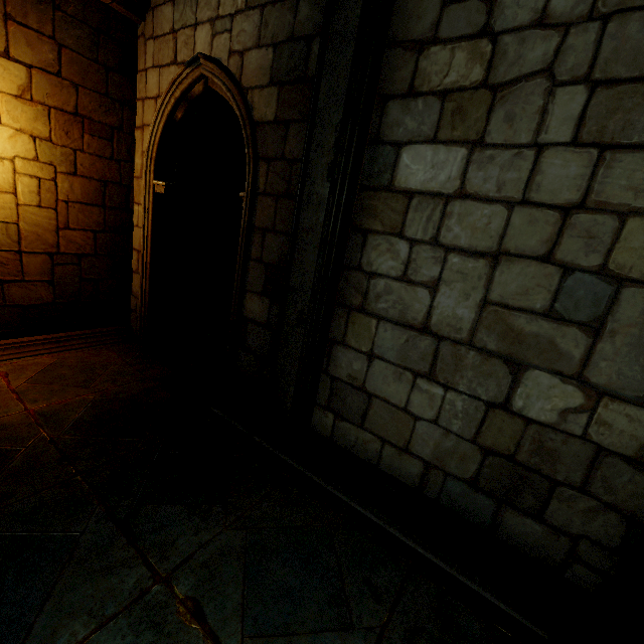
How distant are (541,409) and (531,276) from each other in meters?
0.96

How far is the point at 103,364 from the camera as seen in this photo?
4477 mm

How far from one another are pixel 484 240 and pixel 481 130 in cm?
78

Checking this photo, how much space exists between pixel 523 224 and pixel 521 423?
1.45m

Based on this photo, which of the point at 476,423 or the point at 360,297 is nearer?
the point at 476,423

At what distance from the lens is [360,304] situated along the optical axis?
3.04m

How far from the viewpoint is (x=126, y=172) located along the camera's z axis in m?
4.80

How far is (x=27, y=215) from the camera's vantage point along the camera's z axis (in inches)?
160

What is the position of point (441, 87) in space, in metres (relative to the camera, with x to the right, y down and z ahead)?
(0.90, -1.78, 2.44)

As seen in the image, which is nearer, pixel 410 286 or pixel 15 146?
pixel 410 286

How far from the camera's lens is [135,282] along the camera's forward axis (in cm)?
527

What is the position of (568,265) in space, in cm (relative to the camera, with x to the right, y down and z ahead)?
(163, -38, 213)

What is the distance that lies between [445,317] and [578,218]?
1.05 metres

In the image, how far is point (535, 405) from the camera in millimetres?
2340

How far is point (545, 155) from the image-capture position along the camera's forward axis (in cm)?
213

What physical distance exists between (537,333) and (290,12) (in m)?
3.60

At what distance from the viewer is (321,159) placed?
112 inches

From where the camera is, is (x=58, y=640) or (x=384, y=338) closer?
(x=58, y=640)

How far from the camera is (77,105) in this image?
163 inches

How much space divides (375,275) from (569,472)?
6.73ft

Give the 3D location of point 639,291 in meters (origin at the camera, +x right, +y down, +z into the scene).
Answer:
(1.93, -0.19, 1.96)

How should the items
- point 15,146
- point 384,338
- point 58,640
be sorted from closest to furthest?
point 58,640 < point 384,338 < point 15,146

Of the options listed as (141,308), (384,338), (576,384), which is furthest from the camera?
(141,308)
